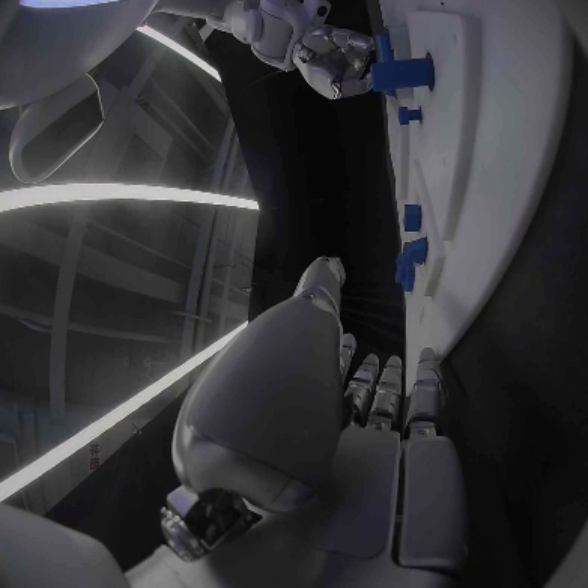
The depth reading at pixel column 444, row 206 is 0.10 meters.
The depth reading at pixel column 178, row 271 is 2.39 meters.
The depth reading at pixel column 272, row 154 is 1.36 meters.
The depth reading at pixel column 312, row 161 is 1.29 meters.
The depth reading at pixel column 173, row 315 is 2.40 meters.
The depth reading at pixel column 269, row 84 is 1.01 meters.
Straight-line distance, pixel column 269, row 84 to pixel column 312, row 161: 0.50 meters.
